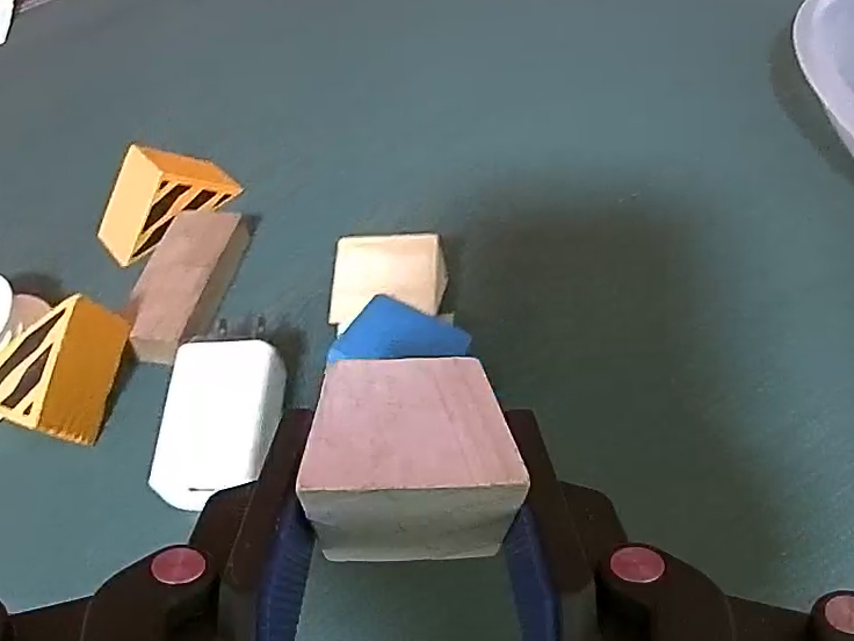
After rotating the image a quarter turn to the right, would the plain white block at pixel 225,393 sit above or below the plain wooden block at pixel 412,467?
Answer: above
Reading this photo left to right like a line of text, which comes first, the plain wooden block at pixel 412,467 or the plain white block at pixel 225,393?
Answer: the plain white block
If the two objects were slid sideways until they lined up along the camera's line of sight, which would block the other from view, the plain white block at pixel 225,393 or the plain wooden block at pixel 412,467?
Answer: the plain wooden block
